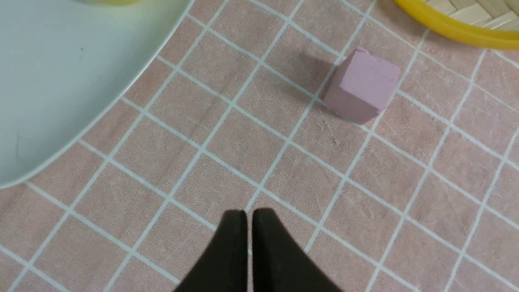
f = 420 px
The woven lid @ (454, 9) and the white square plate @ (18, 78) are 33 centimeters apart.
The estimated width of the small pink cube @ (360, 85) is 4 centimeters.
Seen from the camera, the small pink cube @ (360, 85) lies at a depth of 29 centimeters.
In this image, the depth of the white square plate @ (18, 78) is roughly 29 centimeters.
